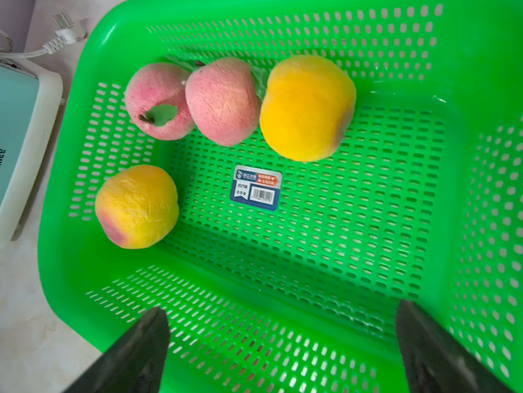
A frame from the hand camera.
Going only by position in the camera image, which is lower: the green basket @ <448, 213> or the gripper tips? the gripper tips
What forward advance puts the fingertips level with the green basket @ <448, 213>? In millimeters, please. about 107 millimeters
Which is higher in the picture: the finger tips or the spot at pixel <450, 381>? the finger tips
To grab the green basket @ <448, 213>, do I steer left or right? right
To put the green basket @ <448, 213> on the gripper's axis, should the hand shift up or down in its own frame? down
